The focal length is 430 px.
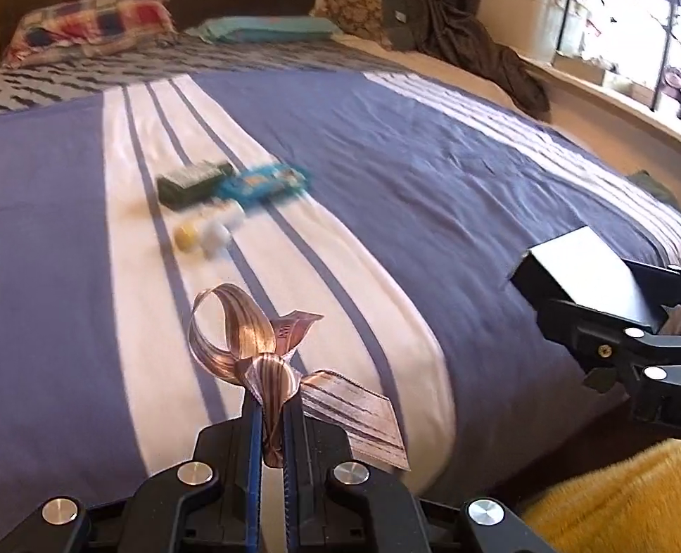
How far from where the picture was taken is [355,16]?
166.1 centimetres

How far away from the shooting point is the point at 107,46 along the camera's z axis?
1224mm

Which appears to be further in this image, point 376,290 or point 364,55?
point 364,55

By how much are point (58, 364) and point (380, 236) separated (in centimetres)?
27.5

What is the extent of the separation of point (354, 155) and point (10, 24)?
180.5 centimetres

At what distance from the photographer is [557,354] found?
0.335m

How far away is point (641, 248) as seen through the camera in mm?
467

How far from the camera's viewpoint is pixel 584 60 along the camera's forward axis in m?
1.166

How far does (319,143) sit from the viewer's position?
1.864ft

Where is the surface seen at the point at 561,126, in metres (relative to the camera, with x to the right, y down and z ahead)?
(0.710, -0.463, 1.184)

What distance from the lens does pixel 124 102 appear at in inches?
28.03

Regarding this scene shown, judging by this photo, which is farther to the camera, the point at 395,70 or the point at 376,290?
the point at 395,70

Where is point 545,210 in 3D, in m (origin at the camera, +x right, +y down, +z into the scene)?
(0.261, -0.082, 0.500)

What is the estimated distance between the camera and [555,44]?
1.263 meters

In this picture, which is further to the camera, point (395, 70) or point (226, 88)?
point (395, 70)

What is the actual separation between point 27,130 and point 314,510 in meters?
0.792

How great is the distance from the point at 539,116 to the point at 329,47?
0.816 metres
